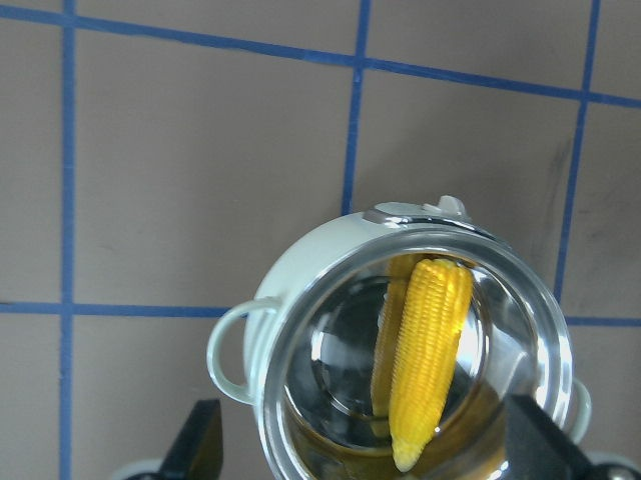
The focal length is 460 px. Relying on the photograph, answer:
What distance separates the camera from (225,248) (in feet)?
1.442

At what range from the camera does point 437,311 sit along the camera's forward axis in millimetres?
360

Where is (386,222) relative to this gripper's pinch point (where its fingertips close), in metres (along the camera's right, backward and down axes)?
(0.033, -0.180, -0.071)

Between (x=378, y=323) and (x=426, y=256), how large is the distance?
0.302ft

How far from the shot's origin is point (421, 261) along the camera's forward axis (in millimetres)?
369

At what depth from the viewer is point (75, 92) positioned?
0.398 meters

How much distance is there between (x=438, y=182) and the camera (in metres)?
0.476

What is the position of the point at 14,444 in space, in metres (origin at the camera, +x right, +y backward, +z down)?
(-0.282, -0.418, 0.187)

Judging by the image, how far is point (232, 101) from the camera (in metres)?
0.424

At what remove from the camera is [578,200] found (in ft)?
1.665

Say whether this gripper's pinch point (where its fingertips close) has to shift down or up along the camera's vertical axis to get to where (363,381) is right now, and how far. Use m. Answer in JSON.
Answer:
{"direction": "down", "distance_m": 0.077}

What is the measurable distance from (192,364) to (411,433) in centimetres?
21.1

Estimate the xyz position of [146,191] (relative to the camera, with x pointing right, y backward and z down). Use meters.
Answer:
(-0.161, -0.419, -0.043)

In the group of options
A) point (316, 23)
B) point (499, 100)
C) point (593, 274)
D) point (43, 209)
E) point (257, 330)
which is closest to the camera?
point (257, 330)

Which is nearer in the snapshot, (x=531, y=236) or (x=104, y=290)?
(x=104, y=290)

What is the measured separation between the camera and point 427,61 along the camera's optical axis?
1.494ft

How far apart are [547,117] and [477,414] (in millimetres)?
312

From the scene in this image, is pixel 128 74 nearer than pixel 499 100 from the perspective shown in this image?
Yes

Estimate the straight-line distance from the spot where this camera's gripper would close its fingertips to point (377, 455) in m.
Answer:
0.293

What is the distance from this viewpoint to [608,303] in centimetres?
52.9

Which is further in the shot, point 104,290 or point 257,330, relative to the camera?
point 104,290

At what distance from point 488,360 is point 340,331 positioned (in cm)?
14.0

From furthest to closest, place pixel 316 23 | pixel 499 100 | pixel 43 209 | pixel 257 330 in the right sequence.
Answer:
1. pixel 499 100
2. pixel 316 23
3. pixel 43 209
4. pixel 257 330

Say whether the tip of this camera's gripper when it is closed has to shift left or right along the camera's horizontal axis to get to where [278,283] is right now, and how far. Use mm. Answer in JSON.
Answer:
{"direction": "left", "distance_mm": 48}

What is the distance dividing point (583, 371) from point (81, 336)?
1.749 feet

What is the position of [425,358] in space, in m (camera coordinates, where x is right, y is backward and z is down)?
(0.079, -0.367, 0.095)

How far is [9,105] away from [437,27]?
39.3cm
